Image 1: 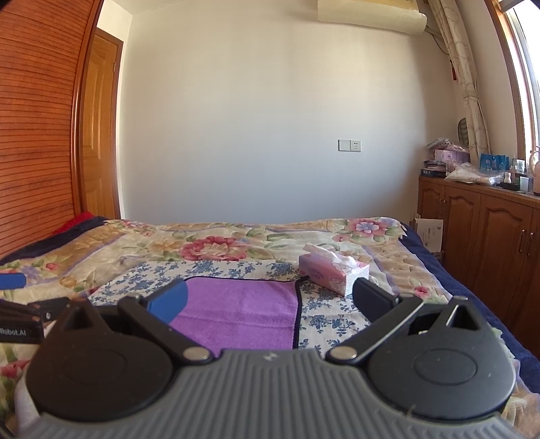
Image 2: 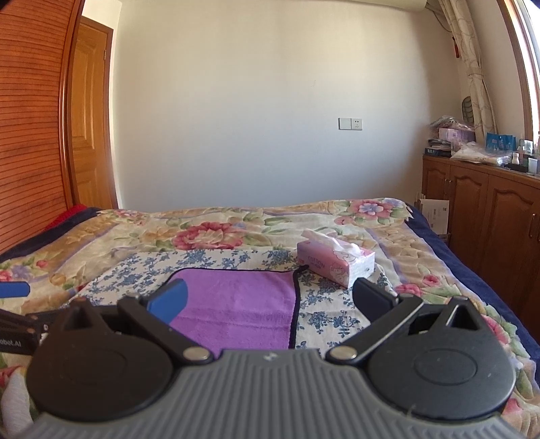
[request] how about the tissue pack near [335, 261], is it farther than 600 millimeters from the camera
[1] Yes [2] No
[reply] 2
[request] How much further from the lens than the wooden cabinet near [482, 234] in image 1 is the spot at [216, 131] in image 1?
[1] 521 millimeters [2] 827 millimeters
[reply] 2
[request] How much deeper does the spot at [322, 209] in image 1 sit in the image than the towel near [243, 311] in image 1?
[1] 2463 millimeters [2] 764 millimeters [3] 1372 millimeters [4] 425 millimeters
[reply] 3
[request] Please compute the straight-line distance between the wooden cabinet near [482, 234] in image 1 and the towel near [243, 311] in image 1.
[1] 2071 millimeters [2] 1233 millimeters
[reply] 2
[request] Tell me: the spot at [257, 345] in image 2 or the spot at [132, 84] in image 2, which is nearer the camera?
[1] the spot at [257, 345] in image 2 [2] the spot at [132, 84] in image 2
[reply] 1
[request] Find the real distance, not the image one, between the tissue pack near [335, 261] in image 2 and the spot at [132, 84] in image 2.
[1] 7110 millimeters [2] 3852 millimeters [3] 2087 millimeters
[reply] 3
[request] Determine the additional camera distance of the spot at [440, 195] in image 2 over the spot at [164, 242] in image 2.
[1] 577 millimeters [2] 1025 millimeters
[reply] 1
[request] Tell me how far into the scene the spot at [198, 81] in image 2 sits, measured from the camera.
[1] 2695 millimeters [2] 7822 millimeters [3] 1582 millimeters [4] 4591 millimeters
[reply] 3
